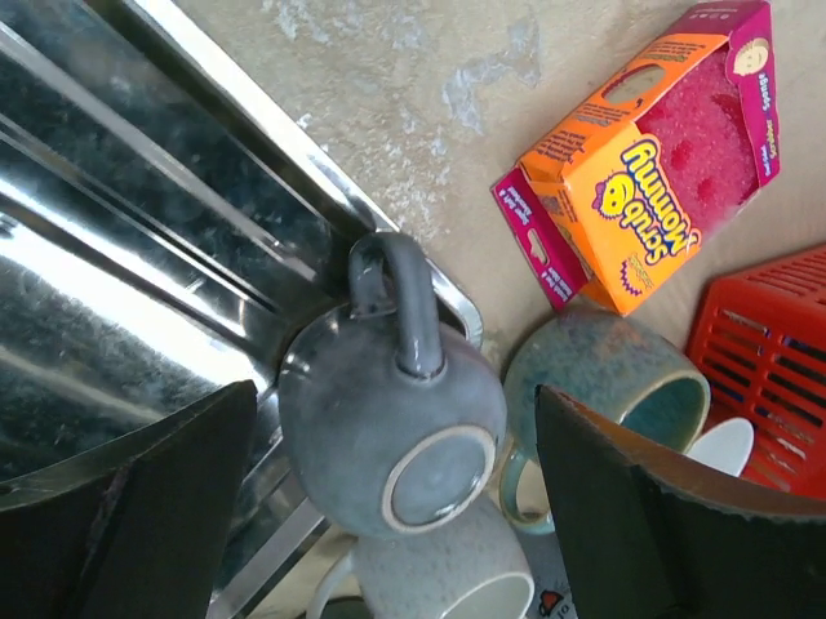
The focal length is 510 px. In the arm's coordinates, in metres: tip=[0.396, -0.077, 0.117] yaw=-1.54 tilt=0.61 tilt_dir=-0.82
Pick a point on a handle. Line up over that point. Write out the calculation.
Handle: at (420, 357)
Where the gripper would land: (296, 280)
Gap right in the image ≈ 0.024 m
Gap up in the image ≈ -0.008 m
Image right, in the arm's axes = (cos(yaw), sin(yaw)) = (cos(-1.54), sin(-1.54)) = (0.031, -1.000)
Image up, in the arm's axes = (-sin(yaw), cos(yaw)) = (1.000, 0.031)
Move = gap right · image right + gap up · image up = 0.024 · (0.031, -1.000) + (-0.008) · (1.000, 0.031) = (-0.007, -0.024) m
New position = tip + move = (0.396, -0.077) + (-0.007, -0.024) = (0.389, -0.101) m
Length of the move = √((-0.007)² + (-0.024)²) = 0.025 m
Lined up before moving (within 0.02 m)? 0.025 ≥ 0.02, so no
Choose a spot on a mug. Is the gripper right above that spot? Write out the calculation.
Mug: at (460, 570)
Where the gripper would land: (296, 280)
Gap right in the image ≈ 0.051 m
Gap up in the image ≈ -0.145 m
Image right, in the arm's axes = (cos(yaw), sin(yaw)) = (cos(-1.54), sin(-1.54)) = (0.031, -1.000)
Image up, in the arm's axes = (-sin(yaw), cos(yaw)) = (1.000, 0.031)
Move = gap right · image right + gap up · image up = 0.051 · (0.031, -1.000) + (-0.145) · (1.000, 0.031) = (-0.143, -0.055) m
New position = tip + move = (0.396, -0.077) + (-0.143, -0.055) = (0.253, -0.132) m
Length of the move = √((-0.143)² + (-0.055)²) = 0.153 m
Lined up (within 0.02 m)? 0.153 ≥ 0.02, so no
